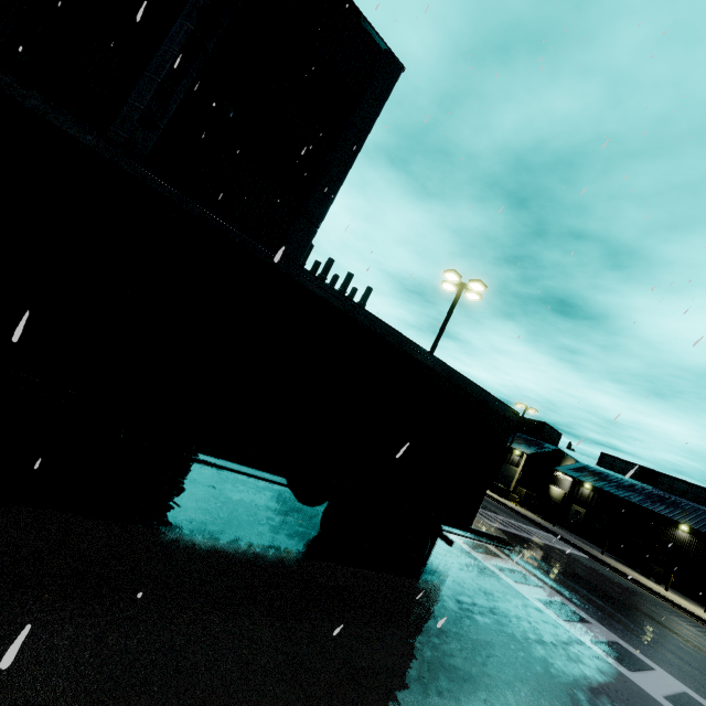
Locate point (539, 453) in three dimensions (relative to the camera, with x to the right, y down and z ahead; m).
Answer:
(23.37, 12.62, 44.12)

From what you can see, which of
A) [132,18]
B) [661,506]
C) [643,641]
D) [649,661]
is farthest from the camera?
[661,506]

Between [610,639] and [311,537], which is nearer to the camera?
[311,537]

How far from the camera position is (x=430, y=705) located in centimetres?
391

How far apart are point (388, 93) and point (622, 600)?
917 inches

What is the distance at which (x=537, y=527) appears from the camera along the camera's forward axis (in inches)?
1078

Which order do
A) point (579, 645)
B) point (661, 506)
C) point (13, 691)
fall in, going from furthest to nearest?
point (661, 506) → point (579, 645) → point (13, 691)

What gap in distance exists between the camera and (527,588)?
1012 cm

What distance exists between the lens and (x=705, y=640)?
51.0ft

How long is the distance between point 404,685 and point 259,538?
275cm

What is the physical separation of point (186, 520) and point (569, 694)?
6.55m

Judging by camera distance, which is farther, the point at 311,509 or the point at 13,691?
the point at 311,509

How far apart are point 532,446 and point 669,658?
1350 inches

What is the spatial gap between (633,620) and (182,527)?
53.3 ft

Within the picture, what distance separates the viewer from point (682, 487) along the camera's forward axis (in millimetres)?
39875

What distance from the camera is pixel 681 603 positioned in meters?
21.8

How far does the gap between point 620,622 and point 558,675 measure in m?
8.16

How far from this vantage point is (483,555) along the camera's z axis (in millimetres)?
11344

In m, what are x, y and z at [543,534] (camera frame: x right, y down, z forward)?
(13.41, 12.79, 24.88)

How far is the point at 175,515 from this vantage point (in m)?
5.12

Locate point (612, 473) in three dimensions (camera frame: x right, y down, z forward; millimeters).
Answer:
(31806, 14789, 43219)

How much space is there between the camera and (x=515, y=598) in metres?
8.77
